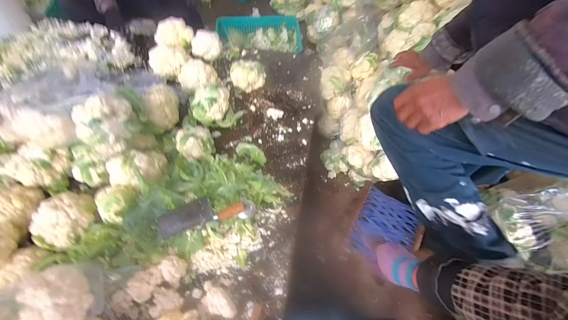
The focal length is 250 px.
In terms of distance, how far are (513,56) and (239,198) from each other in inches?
30.13

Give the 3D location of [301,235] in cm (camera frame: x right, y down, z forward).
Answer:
(8.3, 36.2, 119.5)

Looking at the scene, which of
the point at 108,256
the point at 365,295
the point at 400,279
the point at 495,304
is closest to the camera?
the point at 495,304

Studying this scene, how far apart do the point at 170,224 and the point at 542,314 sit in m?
0.865

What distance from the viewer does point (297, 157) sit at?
3.357ft

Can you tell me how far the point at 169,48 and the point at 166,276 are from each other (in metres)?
0.969

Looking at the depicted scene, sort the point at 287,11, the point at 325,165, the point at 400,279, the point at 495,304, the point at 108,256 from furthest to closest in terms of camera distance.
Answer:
the point at 287,11
the point at 325,165
the point at 108,256
the point at 400,279
the point at 495,304

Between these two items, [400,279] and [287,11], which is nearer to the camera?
[400,279]

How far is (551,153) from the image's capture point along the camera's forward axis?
45.0cm

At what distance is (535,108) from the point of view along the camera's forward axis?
351mm

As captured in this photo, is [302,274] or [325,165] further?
[325,165]

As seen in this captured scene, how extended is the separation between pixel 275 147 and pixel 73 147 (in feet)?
2.380

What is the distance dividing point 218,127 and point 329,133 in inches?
25.92

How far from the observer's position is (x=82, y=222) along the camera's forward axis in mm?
801

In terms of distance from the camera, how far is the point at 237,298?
0.763 meters

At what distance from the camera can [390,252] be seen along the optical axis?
1.810 ft

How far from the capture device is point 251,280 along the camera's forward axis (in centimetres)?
78.8

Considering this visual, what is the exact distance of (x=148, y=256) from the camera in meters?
0.793

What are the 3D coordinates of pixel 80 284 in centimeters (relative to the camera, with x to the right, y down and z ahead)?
(-49.8, 30.4, 61.1)

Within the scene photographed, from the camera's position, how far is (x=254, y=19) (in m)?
1.756

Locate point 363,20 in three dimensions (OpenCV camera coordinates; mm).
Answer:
(493, -870, 1562)

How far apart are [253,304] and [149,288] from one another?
1.017ft
